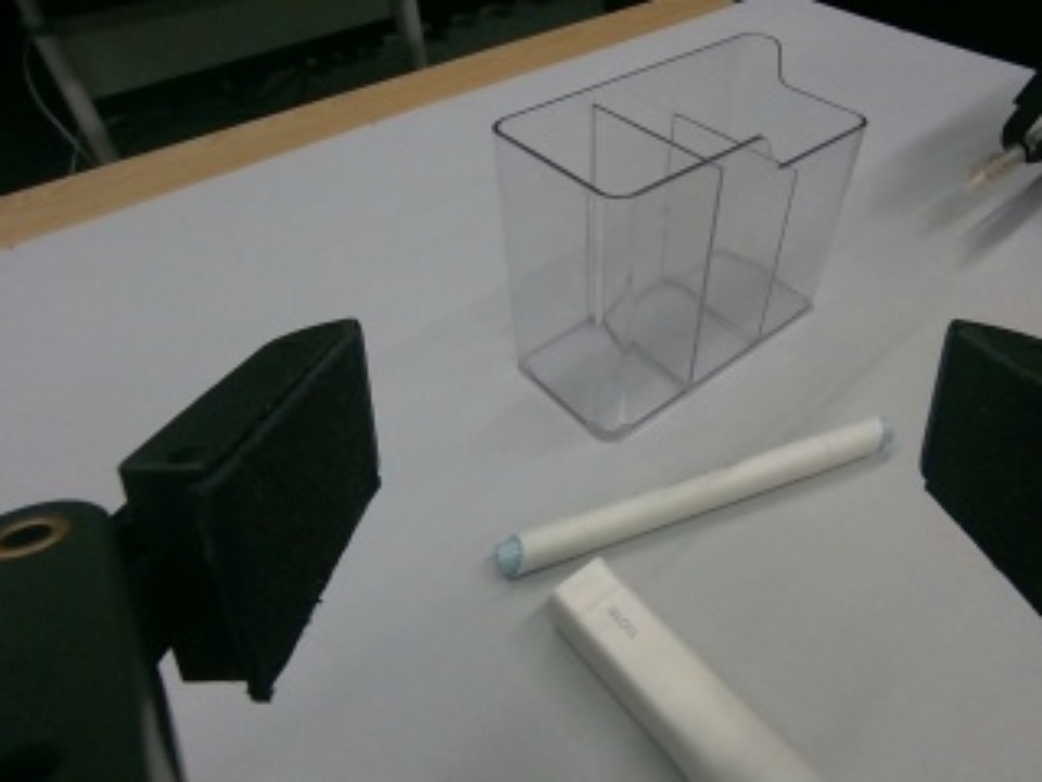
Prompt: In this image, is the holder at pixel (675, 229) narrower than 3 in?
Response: No

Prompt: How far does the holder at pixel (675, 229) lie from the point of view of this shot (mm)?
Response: Close to 212 mm.

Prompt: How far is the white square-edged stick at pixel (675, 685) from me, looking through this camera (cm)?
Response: Estimated at 18 cm.

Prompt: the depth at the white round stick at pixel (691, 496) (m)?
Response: Somewhere near 0.24 m.

